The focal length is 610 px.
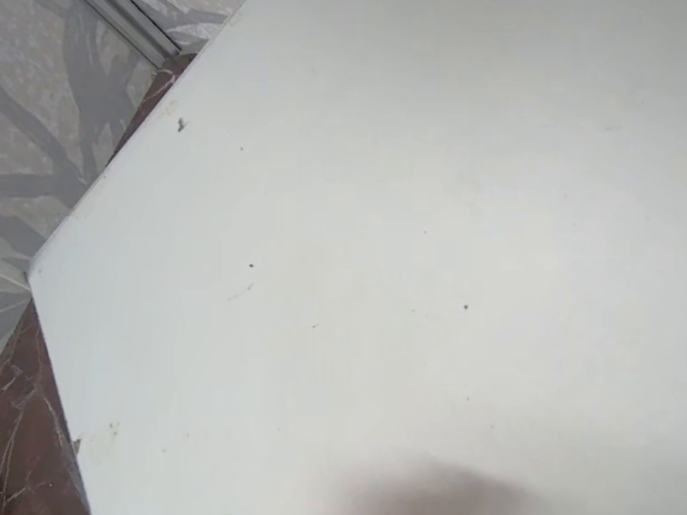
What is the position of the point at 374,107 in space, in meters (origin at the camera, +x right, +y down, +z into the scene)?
(0.011, -0.041, 0.194)

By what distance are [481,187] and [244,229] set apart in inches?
3.36

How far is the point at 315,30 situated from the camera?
0.790 ft

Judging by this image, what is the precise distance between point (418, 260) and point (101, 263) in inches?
5.96

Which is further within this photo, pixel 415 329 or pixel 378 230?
pixel 378 230

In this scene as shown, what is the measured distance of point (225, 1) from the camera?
72.9 cm

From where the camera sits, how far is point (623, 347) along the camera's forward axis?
0.106 metres

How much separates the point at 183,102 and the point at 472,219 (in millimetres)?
172

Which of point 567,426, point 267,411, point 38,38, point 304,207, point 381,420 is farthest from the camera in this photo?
point 38,38

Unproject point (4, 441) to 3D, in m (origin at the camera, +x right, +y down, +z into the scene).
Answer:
(-0.302, 0.162, 0.604)

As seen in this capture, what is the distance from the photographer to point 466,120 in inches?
6.50

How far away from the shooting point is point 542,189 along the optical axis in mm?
137

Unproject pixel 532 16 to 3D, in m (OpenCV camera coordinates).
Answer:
(0.052, -0.060, 0.169)

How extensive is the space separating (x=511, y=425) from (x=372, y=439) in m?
0.033

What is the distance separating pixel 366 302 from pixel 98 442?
10.2 cm

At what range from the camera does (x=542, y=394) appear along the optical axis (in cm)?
11.2

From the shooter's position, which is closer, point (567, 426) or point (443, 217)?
point (567, 426)

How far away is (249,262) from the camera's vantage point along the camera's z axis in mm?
195

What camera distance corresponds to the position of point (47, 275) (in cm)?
28.2

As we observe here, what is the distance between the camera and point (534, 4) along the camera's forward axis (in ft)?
0.562

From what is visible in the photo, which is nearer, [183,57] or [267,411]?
[267,411]

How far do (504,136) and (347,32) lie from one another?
9.2cm

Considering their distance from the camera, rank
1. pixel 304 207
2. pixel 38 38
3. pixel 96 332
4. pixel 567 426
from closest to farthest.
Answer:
pixel 567 426 → pixel 304 207 → pixel 96 332 → pixel 38 38
